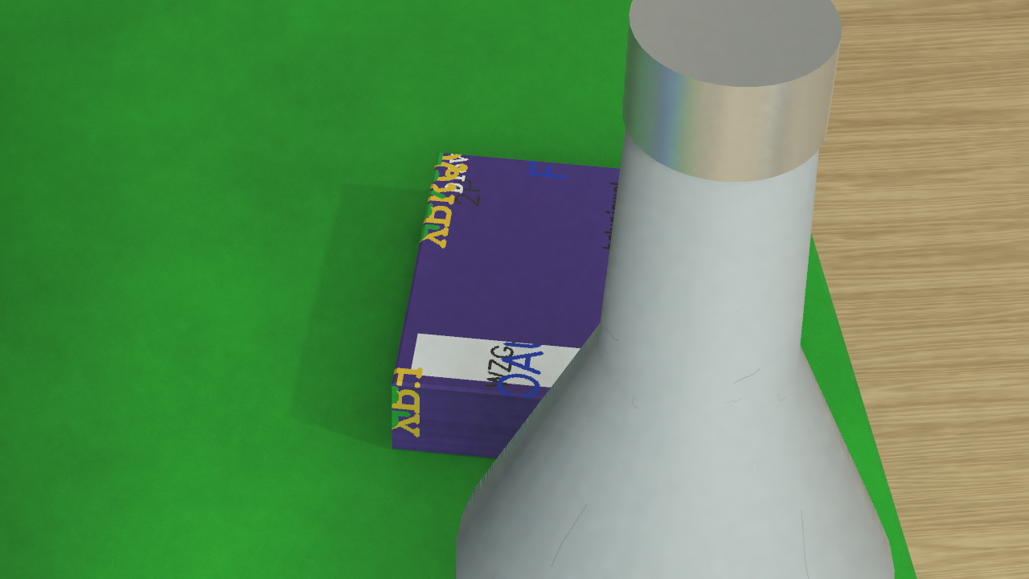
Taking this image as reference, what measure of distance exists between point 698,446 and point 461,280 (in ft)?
1.09

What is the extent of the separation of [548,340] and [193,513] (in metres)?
0.11

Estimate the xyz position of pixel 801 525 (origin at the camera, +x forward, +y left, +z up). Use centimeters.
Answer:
(38.7, -4.6, -3.8)

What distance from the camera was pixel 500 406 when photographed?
67.4cm

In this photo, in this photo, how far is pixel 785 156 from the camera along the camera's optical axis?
0.34 metres

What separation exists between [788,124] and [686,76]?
0.02 meters

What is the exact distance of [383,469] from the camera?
2.248 ft

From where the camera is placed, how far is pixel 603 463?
38.2 centimetres

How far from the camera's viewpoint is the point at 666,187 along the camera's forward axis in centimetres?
34.8

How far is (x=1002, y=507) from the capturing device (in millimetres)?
1816

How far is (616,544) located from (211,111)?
1.453 feet

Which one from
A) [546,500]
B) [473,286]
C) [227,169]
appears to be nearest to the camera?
[546,500]

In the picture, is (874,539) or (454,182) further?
(454,182)

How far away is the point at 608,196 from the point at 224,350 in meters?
0.12

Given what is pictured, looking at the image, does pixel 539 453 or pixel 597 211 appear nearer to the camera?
pixel 539 453

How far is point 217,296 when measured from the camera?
2.412 ft

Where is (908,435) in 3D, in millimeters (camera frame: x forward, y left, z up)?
(1867, -303, -112)

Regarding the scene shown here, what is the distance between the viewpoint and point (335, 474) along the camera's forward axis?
0.68 metres

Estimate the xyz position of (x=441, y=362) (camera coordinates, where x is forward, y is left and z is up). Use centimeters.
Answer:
(67.8, 2.0, -2.0)

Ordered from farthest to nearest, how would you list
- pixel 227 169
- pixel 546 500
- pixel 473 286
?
1. pixel 227 169
2. pixel 473 286
3. pixel 546 500

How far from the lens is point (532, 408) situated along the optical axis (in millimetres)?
673

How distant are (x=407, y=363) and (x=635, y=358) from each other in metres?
0.31
